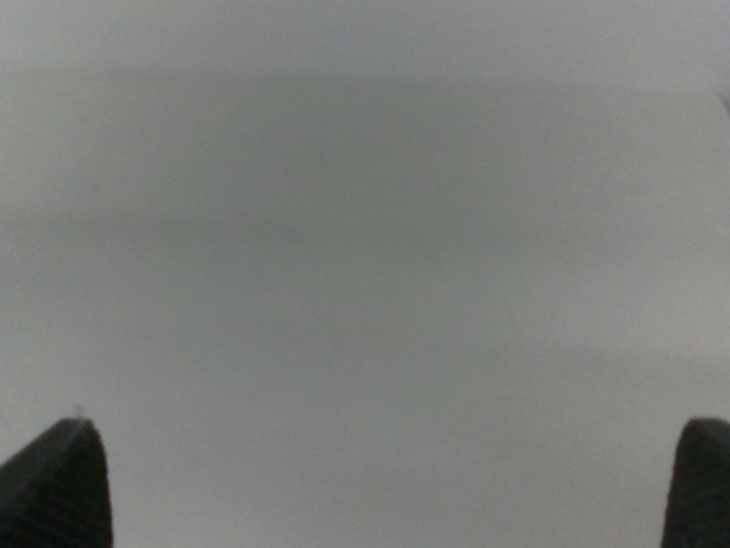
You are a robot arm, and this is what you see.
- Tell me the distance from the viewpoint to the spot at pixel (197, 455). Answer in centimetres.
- Approximately 36.6 cm.
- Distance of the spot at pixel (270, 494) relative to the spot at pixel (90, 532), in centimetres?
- It comes to 24.8 cm.
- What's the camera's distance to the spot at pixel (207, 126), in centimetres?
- The depth is 56.8 cm.
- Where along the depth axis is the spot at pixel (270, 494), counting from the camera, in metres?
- I'd estimate 0.353 m.
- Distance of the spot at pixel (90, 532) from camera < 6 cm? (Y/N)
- N
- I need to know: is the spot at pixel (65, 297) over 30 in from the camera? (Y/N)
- N
